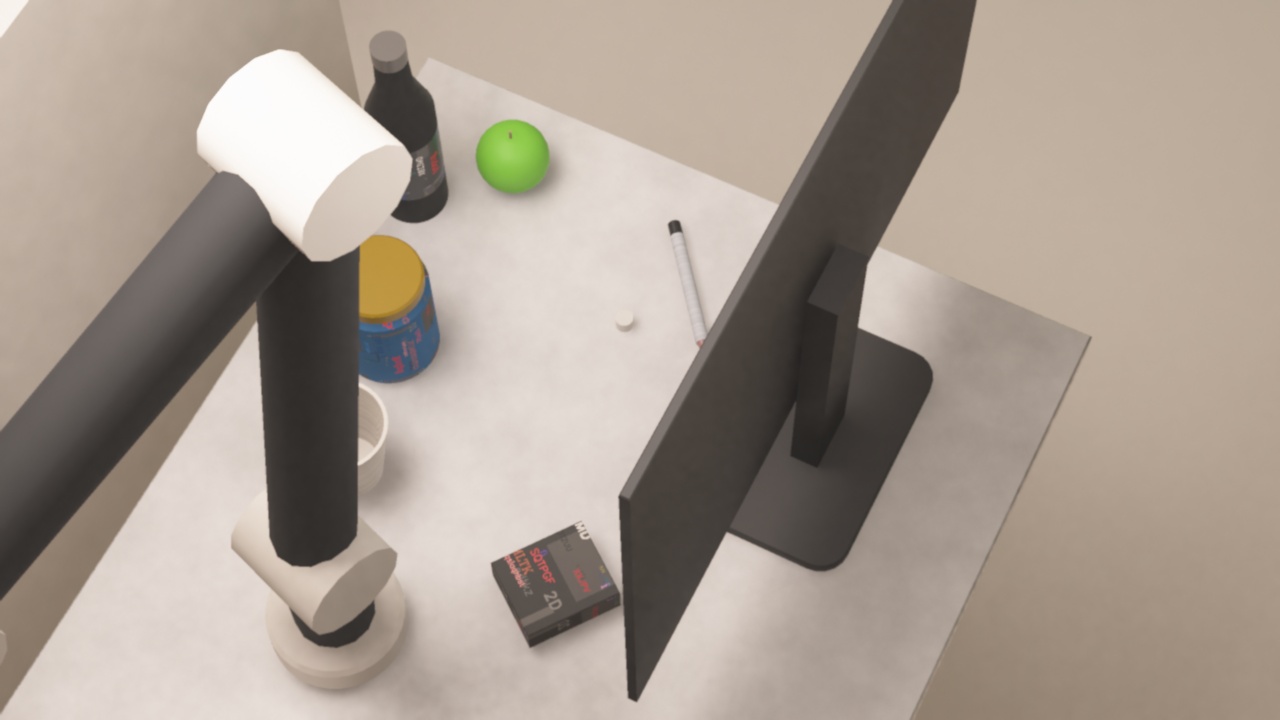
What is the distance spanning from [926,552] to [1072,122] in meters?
1.198

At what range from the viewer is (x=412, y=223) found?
6.845 feet

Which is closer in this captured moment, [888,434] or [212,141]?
[212,141]

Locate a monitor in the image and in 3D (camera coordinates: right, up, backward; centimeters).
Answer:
[796,354], at (11.9, 0.4, -179.1)

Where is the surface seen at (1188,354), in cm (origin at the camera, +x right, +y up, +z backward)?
(66.3, 0.7, -284.6)

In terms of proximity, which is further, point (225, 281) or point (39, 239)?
point (39, 239)

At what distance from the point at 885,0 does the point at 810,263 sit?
147.5 cm

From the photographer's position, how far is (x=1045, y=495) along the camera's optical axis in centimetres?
276.4

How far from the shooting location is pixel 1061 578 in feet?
8.910

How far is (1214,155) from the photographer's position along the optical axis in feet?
9.757

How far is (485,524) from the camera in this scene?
1.954m

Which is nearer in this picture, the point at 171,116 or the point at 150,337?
the point at 150,337

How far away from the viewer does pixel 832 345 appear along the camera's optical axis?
1.766 m

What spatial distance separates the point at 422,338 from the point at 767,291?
18.85 inches

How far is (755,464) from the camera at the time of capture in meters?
1.827

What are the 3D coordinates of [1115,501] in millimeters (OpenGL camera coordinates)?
(557, -166, -2759)

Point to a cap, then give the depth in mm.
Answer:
(624, 320), 2026 mm

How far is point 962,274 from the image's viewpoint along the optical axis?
9.514ft

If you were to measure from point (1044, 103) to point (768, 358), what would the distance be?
143.3 centimetres
